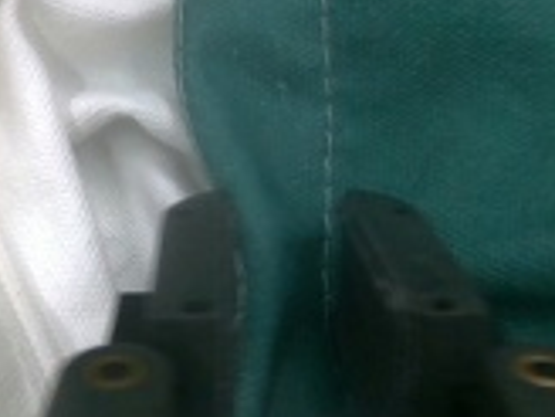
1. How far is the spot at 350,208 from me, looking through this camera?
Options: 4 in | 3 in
4 in
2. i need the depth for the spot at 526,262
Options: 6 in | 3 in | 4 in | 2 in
4 in
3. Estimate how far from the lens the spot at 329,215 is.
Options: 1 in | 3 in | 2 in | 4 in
4 in
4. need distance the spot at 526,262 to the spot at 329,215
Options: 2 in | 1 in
1 in
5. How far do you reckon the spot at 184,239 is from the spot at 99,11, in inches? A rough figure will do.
2 in.
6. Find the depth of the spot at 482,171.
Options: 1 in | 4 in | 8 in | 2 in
4 in
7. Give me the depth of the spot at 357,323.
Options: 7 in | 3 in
3 in
